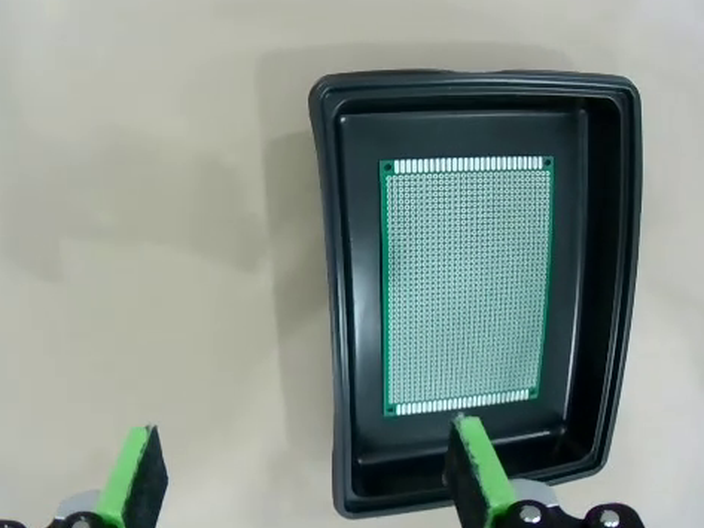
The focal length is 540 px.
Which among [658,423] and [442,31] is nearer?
[442,31]

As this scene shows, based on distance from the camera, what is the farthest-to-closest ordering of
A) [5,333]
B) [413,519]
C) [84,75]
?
[413,519] → [5,333] → [84,75]

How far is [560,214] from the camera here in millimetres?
237

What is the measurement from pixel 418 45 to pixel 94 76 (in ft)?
0.451

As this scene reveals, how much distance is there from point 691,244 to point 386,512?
0.212 meters

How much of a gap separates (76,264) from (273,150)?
0.101 meters

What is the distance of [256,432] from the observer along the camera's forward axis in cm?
24.8

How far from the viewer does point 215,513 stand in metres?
0.258

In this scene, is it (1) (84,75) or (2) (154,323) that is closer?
(1) (84,75)

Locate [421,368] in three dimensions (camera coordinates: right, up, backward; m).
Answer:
(0.033, -0.049, -0.248)

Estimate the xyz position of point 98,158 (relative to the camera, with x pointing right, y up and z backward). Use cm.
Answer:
(-10.6, 4.5, -20.7)

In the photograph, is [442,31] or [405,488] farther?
[405,488]

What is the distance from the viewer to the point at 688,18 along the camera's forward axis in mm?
224

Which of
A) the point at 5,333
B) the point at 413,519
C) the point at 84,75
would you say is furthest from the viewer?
the point at 413,519

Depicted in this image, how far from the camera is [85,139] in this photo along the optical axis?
0.204 meters

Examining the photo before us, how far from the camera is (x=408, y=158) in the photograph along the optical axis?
8.77 inches

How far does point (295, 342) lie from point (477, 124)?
4.93 inches

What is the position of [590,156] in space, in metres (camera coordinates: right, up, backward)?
(0.111, 0.049, -0.229)

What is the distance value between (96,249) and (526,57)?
0.208 metres

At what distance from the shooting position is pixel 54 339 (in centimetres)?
22.4

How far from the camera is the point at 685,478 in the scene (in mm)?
301

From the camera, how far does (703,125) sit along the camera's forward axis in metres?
0.239

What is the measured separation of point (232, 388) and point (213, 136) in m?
0.115
